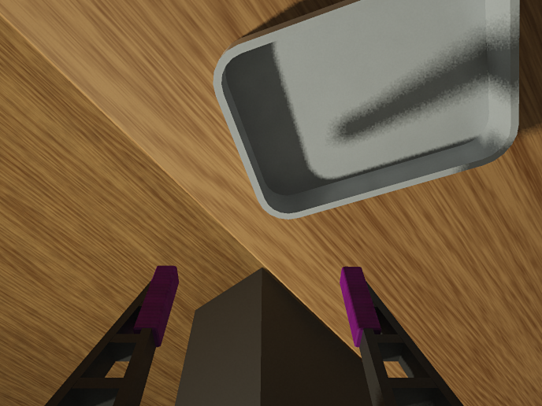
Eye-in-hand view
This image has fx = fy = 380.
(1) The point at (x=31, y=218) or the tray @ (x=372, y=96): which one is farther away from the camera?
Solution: the point at (x=31, y=218)
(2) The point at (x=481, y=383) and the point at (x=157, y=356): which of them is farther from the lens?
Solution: the point at (x=157, y=356)
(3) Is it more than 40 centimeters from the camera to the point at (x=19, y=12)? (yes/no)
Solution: no
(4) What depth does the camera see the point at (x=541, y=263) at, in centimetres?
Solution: around 23.2 centimeters
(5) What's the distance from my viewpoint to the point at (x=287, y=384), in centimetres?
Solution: around 102.7 centimeters
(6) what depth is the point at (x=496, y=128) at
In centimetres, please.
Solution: around 17.6 centimeters
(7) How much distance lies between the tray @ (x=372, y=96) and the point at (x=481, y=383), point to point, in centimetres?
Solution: around 25.2 centimeters
